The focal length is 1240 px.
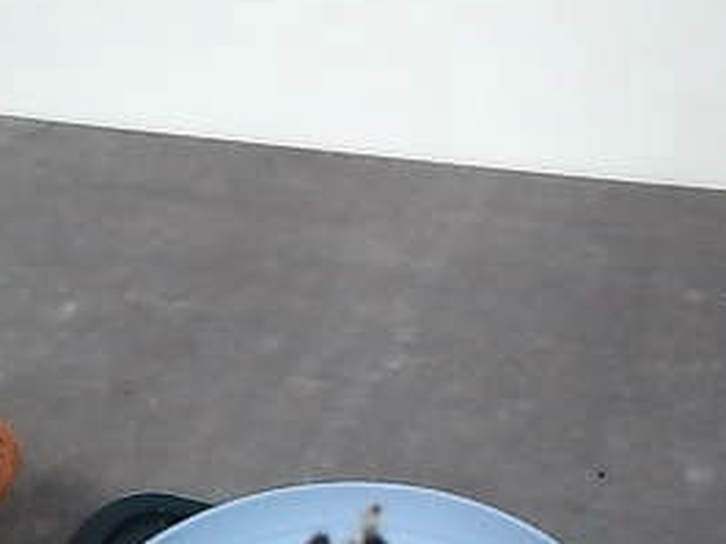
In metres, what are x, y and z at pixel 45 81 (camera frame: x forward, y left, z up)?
(0.873, 0.223, 0.134)

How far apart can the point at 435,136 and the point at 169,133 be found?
0.630ft

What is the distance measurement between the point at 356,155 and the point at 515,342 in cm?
24.7

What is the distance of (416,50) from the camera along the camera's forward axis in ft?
2.558

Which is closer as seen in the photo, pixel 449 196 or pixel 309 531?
pixel 309 531

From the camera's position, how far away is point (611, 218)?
0.739m

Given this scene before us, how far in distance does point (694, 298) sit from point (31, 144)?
462 millimetres

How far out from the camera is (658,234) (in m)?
0.720

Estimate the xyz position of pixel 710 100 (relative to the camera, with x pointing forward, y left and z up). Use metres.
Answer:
(0.737, -0.204, 0.101)

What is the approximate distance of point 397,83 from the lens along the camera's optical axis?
31.25 inches

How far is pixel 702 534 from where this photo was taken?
498mm

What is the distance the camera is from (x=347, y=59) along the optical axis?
31.32 inches

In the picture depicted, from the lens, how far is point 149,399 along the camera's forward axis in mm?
589

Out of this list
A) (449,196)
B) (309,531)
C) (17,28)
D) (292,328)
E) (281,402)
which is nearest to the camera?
(309,531)

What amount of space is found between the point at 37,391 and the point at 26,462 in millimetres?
56

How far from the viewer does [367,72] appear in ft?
2.610

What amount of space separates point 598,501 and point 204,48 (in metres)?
0.441

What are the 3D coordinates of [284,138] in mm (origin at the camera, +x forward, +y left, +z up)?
(838, 53, 90)

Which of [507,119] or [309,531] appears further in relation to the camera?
[507,119]

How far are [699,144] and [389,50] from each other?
0.199m

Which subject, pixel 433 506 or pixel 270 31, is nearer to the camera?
pixel 433 506

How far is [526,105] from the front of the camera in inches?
30.50

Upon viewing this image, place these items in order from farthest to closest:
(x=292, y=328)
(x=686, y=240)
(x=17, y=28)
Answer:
(x=17, y=28) > (x=686, y=240) > (x=292, y=328)
